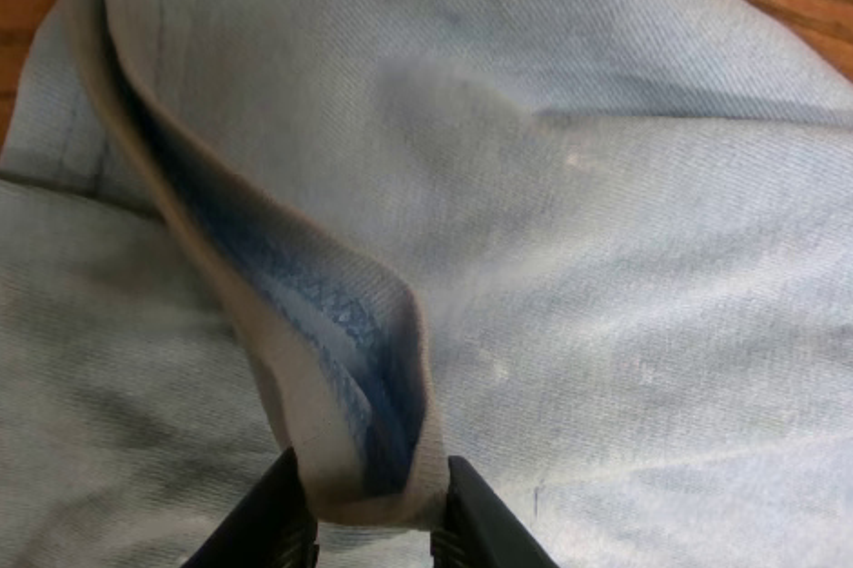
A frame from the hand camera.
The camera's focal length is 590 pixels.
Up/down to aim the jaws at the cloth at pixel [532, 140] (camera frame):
up
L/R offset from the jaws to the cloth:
right 30 mm
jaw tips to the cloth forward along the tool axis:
43 mm
